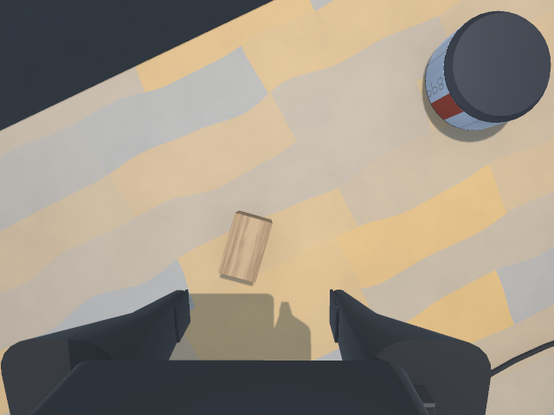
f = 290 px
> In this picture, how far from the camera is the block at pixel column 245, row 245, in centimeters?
22.0 cm
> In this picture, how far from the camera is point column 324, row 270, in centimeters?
25.9 cm
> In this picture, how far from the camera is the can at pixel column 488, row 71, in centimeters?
22.2 cm
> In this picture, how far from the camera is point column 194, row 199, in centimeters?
25.1 cm
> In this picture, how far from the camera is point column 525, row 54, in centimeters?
22.3 cm
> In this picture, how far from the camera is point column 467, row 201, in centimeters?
26.2 cm
